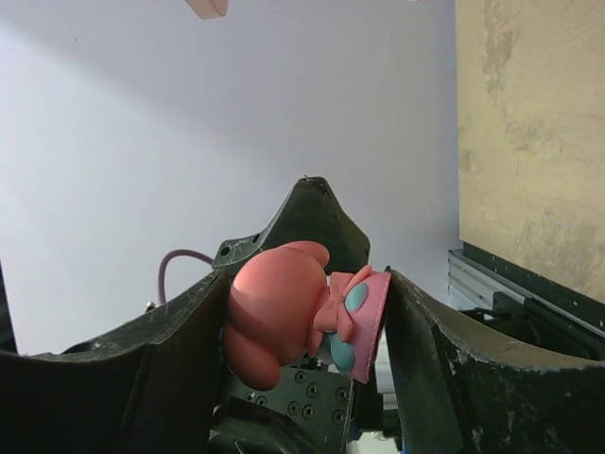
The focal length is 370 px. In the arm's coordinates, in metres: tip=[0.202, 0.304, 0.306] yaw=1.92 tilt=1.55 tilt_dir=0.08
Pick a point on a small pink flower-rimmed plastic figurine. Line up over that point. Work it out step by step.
Small pink flower-rimmed plastic figurine: at (286, 314)
Spot straight below the gripper: right of the picture
Gap right in the picture ≈ -0.012 m
Gap up in the picture ≈ 0.030 m
Picture right, in the arm's axes = (cos(yaw), sin(yaw)) = (cos(1.92), sin(1.92)) = (-0.342, 0.940)
Picture up, in the arm's axes = (-sin(yaw), cos(yaw)) = (-0.940, -0.342)
Move = gap right × picture right + gap up × picture up = -0.012 × (-0.342, 0.940) + 0.030 × (-0.940, -0.342) = (-0.024, -0.022) m
Goal = tip + move = (0.202, 0.304) + (-0.024, -0.022) = (0.178, 0.282) m
Length of the move = √((-0.024)² + (-0.022)²) = 0.033 m
Lined up to begin with (within 0.02 m)? 0.033 ≥ 0.02, so no
